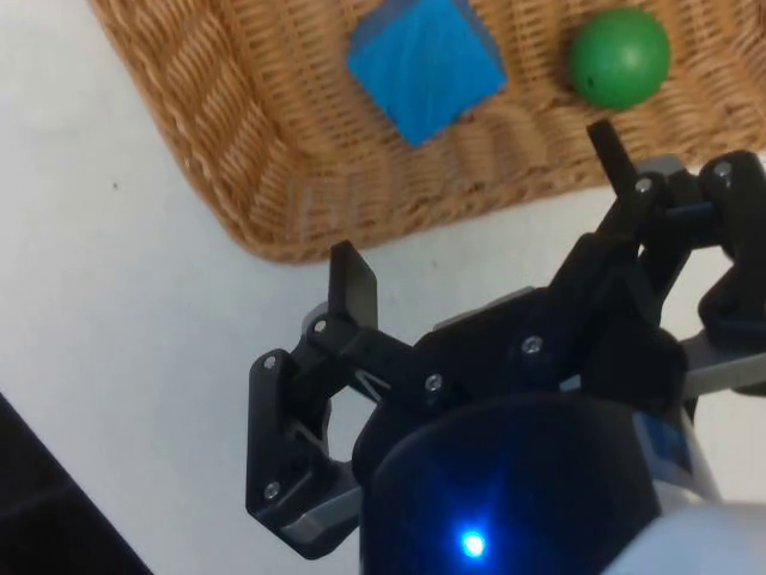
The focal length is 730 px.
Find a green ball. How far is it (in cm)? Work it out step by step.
Location: (619, 58)
Endpoints: (569, 59), (670, 59)
Apparent span = 670 - 569 = 101 px
Physical span ≈ 4.3 cm
Distance = focal length * physical span / apparent span = 730 * 4.3 / 101 = 31.1 cm
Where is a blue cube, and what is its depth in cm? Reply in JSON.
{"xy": [425, 67], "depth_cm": 30.2}
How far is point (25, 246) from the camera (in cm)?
44.5
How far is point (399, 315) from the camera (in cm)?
45.5
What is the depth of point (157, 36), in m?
0.319
